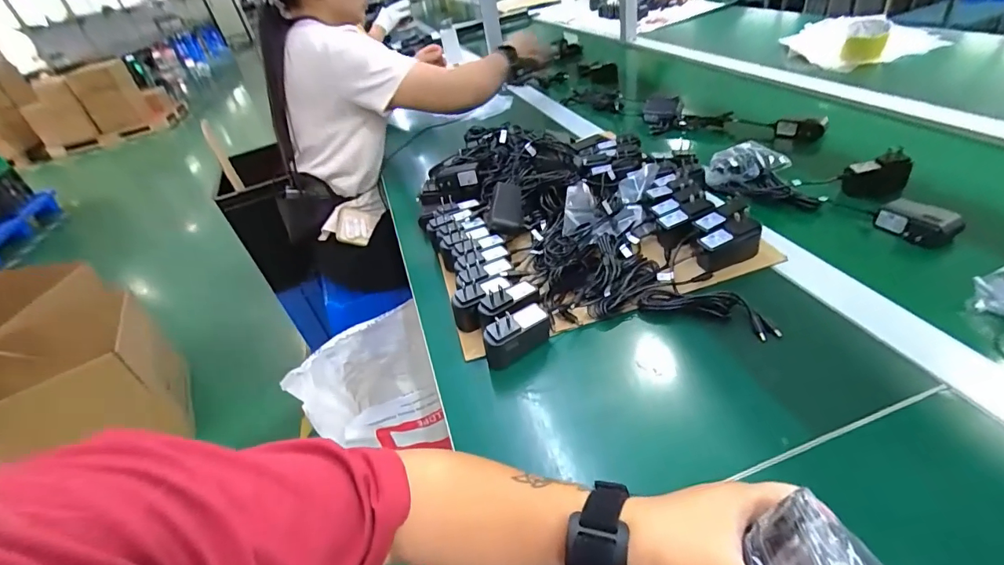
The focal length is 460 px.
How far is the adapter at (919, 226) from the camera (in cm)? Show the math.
Edges: (877, 211), (957, 234)
Physical size: about 9.7 cm
Size in pixels = sqrt((957 - 877)^2 + (234 - 211)^2) = 83 px
Depth = focal length * physical size / size in pixels = 460 * 9.7 / 83 = 53.8 cm
